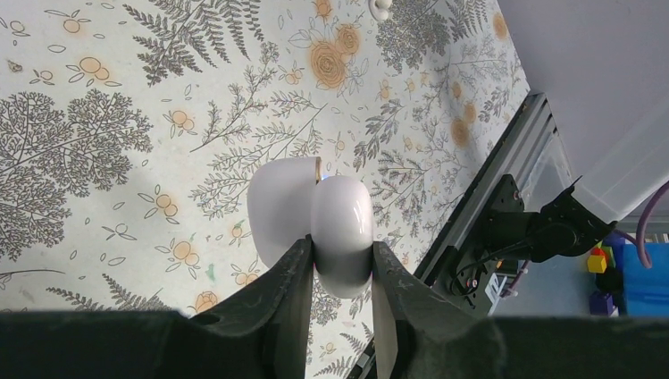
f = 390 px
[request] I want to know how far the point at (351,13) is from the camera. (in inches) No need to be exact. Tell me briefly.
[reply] It's roughly 15 in from the lens.
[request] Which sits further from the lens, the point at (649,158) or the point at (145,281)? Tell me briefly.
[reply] That's the point at (649,158).
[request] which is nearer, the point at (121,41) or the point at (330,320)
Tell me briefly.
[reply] The point at (121,41) sits closer.
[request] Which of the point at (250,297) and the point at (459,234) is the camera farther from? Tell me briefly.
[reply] The point at (459,234) is farther.
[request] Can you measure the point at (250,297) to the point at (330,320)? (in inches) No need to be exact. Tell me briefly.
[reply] Straight line: 11 in.
